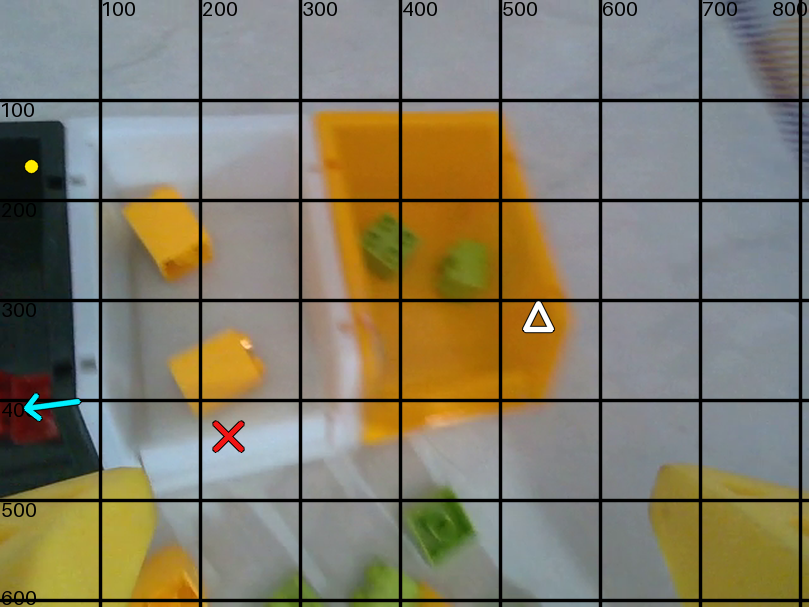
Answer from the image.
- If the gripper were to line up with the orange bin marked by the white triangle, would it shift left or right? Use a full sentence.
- Relative to the gripper, the orange bin marked by the white triangle is on the right.
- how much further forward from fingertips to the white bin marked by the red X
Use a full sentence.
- In the pointing direction, the distance still to close between the jaws and the white bin marked by the red X is 12.2 centimeters.
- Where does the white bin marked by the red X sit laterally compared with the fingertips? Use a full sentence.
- The side offset from the fingertips to the white bin marked by the red X works out to 8.3 centimeters left.
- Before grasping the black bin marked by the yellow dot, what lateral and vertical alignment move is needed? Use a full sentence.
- The in-plane displacement between the gripper axis and the black bin marked by the yellow dot amounts to 18.4 centimeters left and 2.7 centimeters up.
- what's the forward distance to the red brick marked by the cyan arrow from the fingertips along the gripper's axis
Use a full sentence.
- Counting only the direction the gripper points, the red brick marked by the cyan arrow is ahead of the jaw tips by 12.8 centimeters.
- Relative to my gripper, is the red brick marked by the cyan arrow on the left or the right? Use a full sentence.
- The side of the gripper that the red brick marked by the cyan arrow is on is the left.
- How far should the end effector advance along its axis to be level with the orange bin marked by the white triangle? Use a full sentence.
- The remaining forward travel before the fingers are even with the orange bin marked by the white triangle is 18.9 centimeters.
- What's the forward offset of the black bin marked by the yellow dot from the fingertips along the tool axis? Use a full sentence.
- Looking down the gripper's axis, the fingertips are behind the black bin marked by the yellow dot by 18.5 centimeters.
